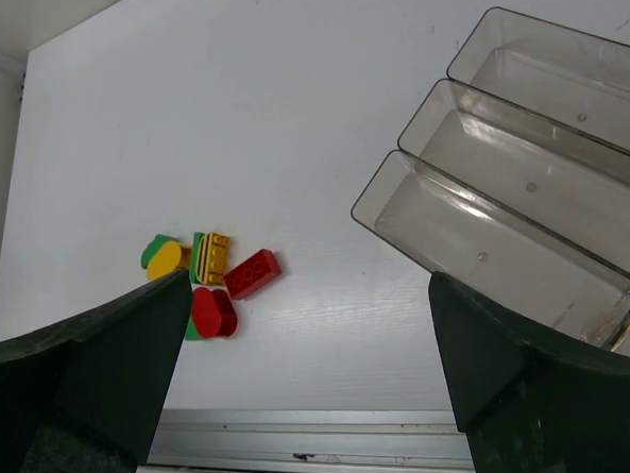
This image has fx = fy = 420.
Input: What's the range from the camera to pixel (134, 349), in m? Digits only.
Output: 0.108
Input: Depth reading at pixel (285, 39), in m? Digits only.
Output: 0.549
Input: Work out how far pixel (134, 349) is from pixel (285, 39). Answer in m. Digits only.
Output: 0.528
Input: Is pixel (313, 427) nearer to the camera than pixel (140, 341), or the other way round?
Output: pixel (140, 341)
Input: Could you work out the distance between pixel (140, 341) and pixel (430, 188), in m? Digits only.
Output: 0.362
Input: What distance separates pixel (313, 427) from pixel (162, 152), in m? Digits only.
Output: 0.432
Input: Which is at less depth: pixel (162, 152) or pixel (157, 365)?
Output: pixel (157, 365)
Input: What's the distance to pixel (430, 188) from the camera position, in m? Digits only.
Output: 0.424
